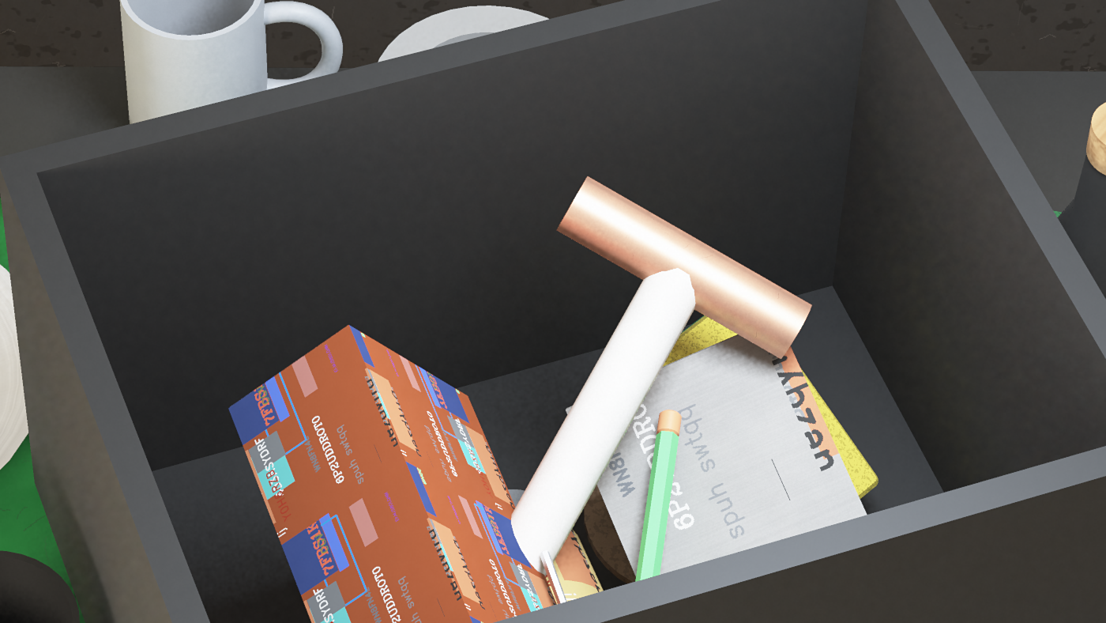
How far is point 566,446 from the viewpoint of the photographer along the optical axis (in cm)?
167.4

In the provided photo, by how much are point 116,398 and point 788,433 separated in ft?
0.995

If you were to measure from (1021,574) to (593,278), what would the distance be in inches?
12.42

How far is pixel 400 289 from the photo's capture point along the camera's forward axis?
1.786 metres

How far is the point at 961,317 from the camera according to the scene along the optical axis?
174.2cm

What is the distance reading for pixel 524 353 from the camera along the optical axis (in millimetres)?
1854

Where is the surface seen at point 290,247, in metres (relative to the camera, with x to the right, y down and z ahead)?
(-0.114, -0.028, 1.737)

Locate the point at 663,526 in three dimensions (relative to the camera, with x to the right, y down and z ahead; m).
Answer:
(0.047, 0.090, 1.684)

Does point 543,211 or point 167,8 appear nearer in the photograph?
point 543,211

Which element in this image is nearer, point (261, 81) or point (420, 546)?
point (420, 546)

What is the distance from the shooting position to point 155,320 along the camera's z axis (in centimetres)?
174.1

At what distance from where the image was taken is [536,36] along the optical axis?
5.579ft

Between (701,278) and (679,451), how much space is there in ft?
0.247

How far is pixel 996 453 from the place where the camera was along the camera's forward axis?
174.5cm

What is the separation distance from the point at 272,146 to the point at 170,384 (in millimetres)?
148

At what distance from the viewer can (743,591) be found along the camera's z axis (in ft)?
5.011

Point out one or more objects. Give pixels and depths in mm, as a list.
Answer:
- hammer (639,347): 1686 mm

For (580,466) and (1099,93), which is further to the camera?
(1099,93)
